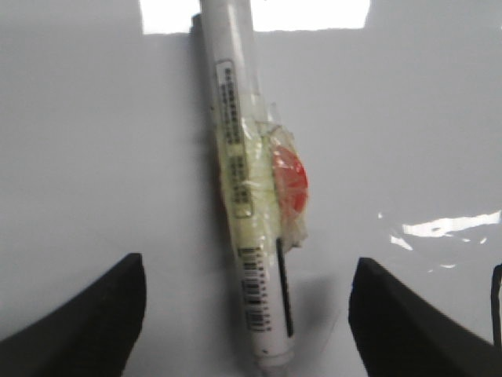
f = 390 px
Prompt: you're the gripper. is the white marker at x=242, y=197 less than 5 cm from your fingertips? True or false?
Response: True.

